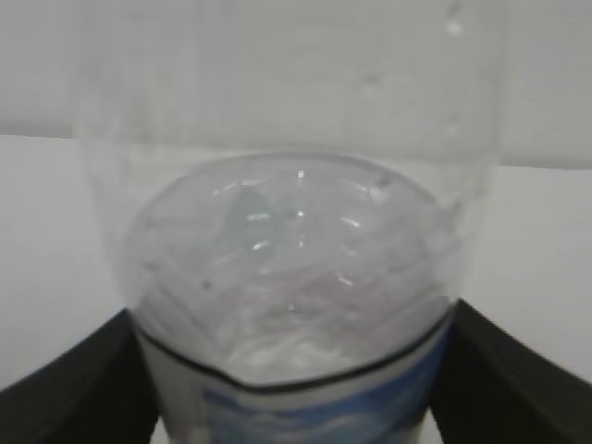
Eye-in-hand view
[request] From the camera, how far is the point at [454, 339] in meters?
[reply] 0.094 metres
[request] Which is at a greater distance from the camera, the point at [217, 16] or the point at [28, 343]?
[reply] the point at [217, 16]
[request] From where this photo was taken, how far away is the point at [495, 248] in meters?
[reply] 0.281 metres
